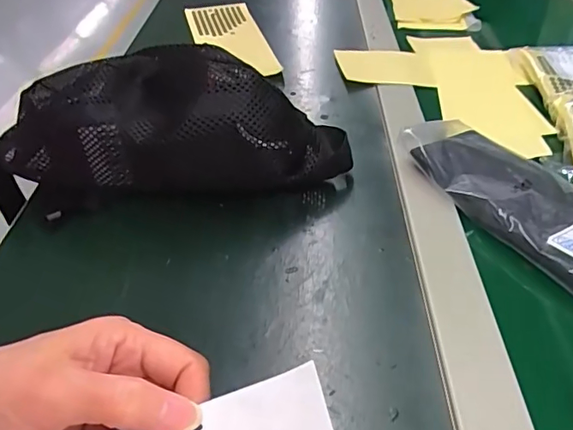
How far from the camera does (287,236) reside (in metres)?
0.384

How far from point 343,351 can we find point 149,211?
0.632 feet

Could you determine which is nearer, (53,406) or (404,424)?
(53,406)

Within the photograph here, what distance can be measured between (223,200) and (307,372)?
0.212 meters

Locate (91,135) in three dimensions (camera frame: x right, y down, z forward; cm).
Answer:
(-14.7, -6.0, 39.4)

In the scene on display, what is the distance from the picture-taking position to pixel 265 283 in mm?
349

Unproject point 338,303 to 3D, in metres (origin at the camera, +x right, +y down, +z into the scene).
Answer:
(0.034, 0.057, 0.334)

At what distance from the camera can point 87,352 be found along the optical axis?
0.770 feet

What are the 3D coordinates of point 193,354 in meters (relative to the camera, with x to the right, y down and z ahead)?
(-0.043, 0.065, 0.245)

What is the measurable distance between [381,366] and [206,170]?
20.0 centimetres

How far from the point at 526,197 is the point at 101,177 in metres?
0.334

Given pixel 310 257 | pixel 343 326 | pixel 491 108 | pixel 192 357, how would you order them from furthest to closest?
pixel 491 108, pixel 310 257, pixel 343 326, pixel 192 357

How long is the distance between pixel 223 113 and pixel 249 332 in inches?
6.77

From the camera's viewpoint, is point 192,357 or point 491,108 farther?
point 491,108

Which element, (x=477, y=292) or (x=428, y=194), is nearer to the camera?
(x=477, y=292)

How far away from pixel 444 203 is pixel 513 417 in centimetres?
17.8

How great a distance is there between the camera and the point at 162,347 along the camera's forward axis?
0.245 meters

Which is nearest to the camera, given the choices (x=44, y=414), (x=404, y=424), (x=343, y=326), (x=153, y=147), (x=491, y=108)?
(x=44, y=414)

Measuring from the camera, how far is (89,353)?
235 millimetres

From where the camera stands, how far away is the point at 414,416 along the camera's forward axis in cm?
27.4

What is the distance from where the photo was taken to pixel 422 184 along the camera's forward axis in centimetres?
42.2

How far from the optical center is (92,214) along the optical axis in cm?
40.4

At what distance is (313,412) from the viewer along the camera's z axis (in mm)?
209
